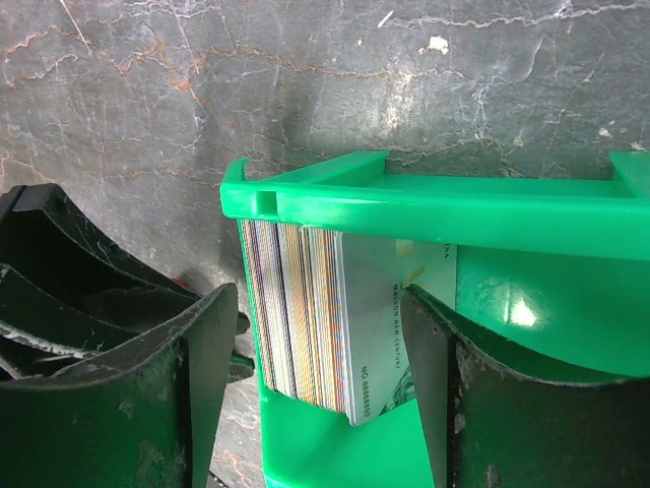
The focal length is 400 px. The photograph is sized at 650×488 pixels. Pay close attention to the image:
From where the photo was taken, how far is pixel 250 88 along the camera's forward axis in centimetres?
19.2

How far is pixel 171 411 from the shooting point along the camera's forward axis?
0.281 ft

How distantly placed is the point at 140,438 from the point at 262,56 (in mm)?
166

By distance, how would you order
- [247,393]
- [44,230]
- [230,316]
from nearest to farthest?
[230,316]
[44,230]
[247,393]

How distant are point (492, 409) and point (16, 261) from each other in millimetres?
176

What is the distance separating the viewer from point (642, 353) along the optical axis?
0.145 metres

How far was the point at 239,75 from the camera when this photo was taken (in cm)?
19.3

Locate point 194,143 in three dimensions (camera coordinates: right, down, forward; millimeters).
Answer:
(-72, -57, 222)

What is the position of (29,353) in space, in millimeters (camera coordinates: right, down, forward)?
(-109, 40, 146)

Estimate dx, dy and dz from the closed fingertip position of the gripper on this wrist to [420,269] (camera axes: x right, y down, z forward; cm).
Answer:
(4.1, -0.8, 0.8)

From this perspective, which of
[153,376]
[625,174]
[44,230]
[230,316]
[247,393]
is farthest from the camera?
[247,393]

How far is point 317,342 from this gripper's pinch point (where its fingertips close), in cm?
2.0

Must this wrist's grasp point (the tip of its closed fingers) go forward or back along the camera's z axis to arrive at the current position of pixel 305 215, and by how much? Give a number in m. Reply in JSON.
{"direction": "back", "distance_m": 0.045}

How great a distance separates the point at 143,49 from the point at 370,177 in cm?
15.5

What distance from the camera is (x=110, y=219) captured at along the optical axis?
0.288m

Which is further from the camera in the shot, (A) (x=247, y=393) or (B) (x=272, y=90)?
(A) (x=247, y=393)

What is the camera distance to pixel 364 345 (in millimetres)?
151

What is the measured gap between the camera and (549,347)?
16.1 cm

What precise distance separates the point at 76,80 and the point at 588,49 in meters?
0.280

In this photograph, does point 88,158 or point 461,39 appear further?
point 88,158

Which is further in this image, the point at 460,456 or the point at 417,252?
the point at 417,252

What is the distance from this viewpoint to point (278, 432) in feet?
0.550

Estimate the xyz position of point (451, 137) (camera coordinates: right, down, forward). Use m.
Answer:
(0.050, -0.042, 0.154)

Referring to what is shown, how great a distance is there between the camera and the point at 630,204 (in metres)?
0.070

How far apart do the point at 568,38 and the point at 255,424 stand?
27.8 centimetres

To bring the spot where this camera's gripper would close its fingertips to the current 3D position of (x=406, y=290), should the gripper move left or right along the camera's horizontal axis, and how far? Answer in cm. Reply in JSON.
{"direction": "right", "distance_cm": 3.2}

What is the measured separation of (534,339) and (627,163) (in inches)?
3.10
